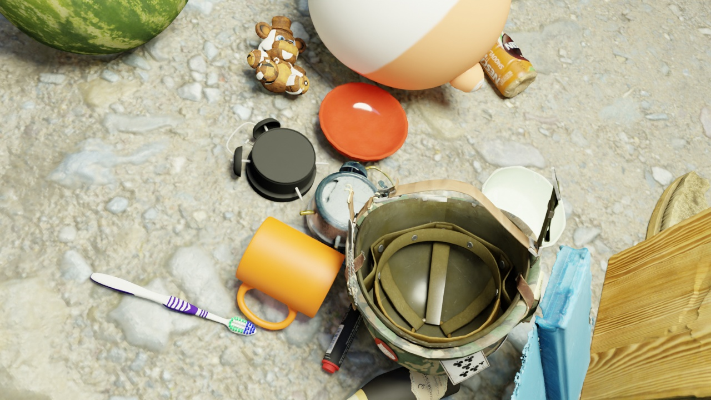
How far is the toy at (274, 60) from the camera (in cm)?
69.5
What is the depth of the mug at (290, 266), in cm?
56.3
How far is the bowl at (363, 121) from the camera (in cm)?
69.1
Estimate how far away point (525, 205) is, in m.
0.638
